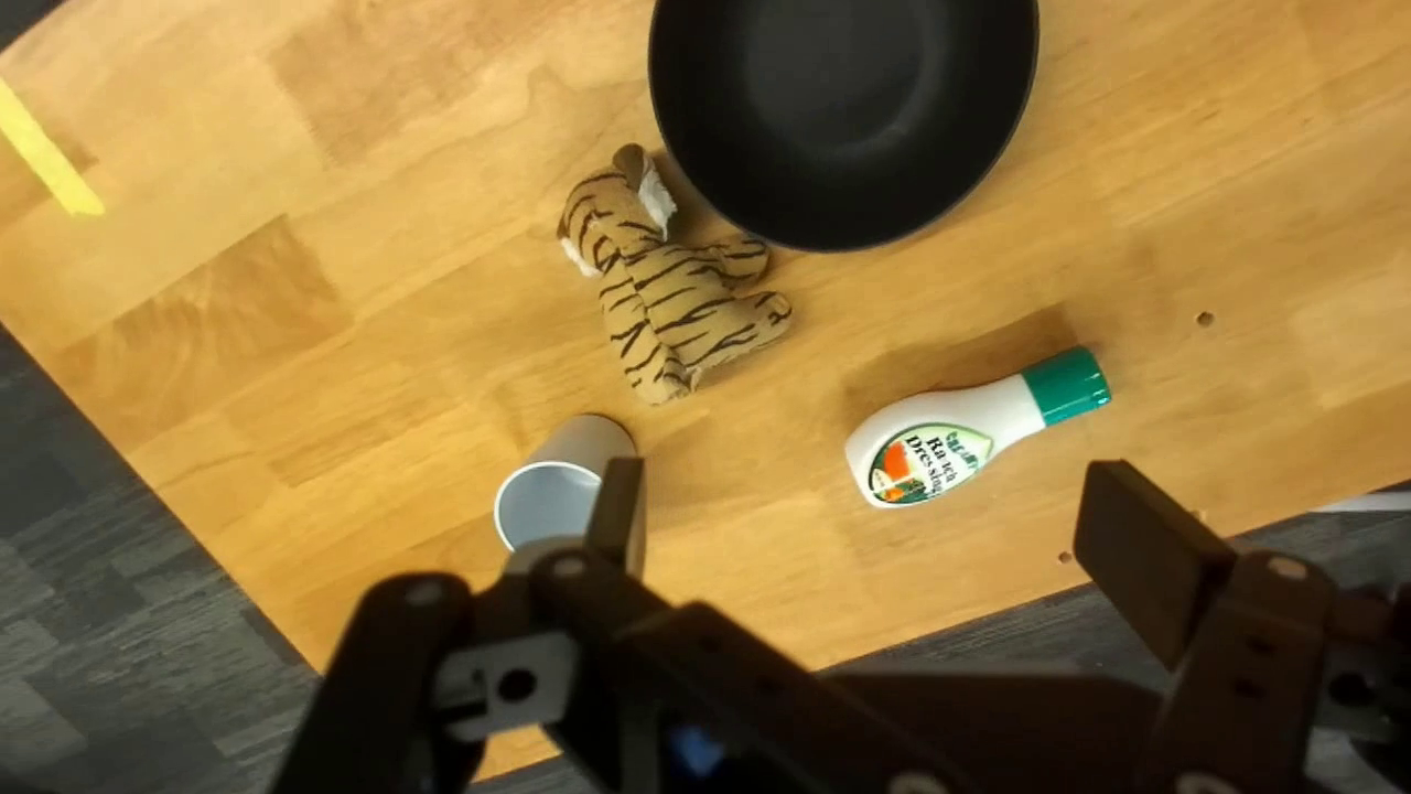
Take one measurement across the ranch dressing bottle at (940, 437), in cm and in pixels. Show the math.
Real size ≈ 14.8 cm
Opposite edges: (856, 480), (1095, 360)
Size in the image = √((1095 - 856)² + (480 - 360)²) = 267 px
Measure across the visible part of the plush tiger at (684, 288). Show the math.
Real size ≈ 12.1 cm
Opposite edges: (618, 151), (721, 364)
Size in the image = √((721 - 618)² + (364 - 151)²) = 237 px
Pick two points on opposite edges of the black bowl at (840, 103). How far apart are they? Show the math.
Real size ≈ 16.5 cm
Opposite edges: (659, 125), (1015, 125)
Size in the image = 1015 - 659 = 356 px
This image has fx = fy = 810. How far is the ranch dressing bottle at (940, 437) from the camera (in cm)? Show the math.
Distance from the camera = focal length × real size / size in the image = 810 × 14.8 / 267 = 44.9 cm
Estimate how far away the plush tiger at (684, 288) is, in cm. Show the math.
Distance from the camera = focal length × real size / size in the image = 810 × 12.1 / 237 = 41.4 cm
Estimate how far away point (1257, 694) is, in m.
0.08
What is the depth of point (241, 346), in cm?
53.4
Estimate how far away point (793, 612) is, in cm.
57.8
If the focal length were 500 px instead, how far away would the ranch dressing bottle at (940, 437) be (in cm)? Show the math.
Distance from the camera = focal length × real size / size in the image = 500 × 14.8 / 267 = 27.7 cm
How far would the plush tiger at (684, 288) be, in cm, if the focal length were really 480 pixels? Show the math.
Distance from the camera = focal length × real size / size in the image = 480 × 12.1 / 237 = 24.5 cm
